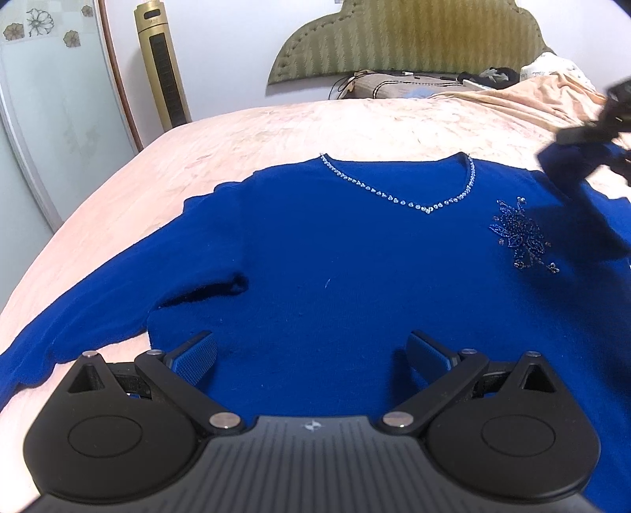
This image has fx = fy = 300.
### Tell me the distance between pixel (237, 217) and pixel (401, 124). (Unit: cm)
36.2 cm or so.

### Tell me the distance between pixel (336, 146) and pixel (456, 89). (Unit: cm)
92.7 cm or so.

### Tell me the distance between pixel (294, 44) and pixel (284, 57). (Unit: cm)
8.5 cm or so.

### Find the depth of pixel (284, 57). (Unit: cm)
Pixel (284, 57) sits about 114.5 cm away.

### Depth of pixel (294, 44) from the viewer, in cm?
Maybe 110.7 cm.

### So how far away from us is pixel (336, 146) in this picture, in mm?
406 mm, roughly.

